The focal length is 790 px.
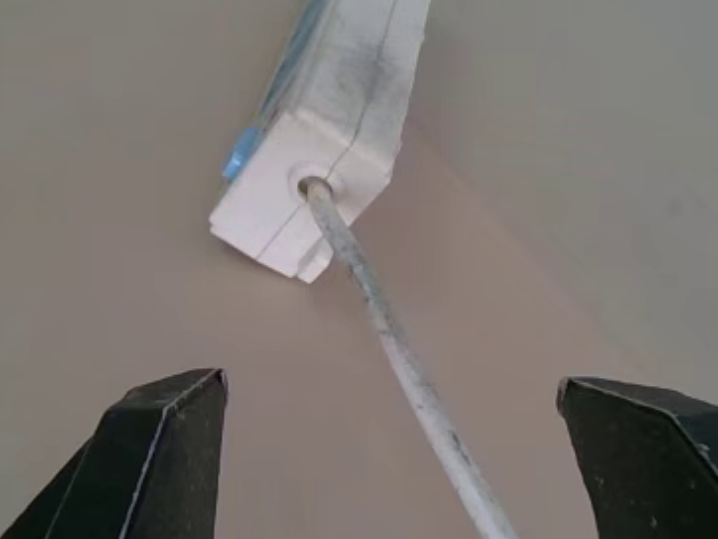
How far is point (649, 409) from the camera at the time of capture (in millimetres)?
82

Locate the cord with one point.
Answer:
[433,421]

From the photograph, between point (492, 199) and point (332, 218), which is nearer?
point (332, 218)

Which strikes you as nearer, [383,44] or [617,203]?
[383,44]

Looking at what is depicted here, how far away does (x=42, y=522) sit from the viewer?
0.211ft

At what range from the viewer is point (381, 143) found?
0.221 metres

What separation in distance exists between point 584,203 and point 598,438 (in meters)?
0.286

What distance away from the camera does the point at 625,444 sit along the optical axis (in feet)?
0.283

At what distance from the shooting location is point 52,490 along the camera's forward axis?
67 millimetres

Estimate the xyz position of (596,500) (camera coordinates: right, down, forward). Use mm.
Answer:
(29, 28, 95)

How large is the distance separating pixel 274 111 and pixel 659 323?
0.642 feet

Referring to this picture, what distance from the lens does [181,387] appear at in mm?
87

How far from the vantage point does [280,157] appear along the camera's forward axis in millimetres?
218

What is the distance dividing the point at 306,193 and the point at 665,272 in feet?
0.666

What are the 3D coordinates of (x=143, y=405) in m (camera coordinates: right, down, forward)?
(-0.022, 0.014, 0.078)

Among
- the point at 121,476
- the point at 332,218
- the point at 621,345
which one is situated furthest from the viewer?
the point at 621,345

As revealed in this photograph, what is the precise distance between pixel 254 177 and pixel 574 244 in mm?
171

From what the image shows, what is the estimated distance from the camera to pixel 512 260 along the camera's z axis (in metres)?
0.316
